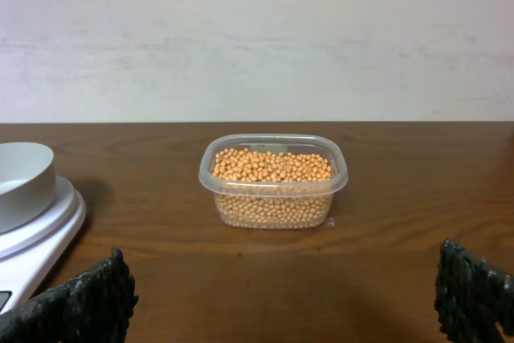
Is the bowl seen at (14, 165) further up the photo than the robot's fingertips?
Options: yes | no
yes
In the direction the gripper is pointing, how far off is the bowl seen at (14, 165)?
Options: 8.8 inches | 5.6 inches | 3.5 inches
8.8 inches
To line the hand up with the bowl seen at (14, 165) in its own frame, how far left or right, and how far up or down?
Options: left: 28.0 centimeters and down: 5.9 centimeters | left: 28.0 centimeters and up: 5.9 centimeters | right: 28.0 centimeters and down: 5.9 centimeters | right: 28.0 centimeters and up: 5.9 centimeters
left: 28.0 centimeters and down: 5.9 centimeters
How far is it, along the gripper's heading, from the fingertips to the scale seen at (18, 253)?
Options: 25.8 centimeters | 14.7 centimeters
14.7 centimeters
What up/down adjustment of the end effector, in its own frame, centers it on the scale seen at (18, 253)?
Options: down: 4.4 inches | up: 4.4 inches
down: 4.4 inches
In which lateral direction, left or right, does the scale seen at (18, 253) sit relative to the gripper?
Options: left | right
left
